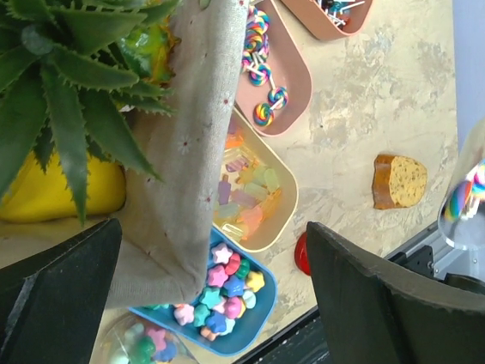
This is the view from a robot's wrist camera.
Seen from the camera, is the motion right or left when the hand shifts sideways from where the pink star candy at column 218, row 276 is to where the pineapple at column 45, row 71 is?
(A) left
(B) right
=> (A)
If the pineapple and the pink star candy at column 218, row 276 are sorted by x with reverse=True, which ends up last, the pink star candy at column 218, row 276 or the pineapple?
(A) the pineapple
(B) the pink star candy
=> (A)
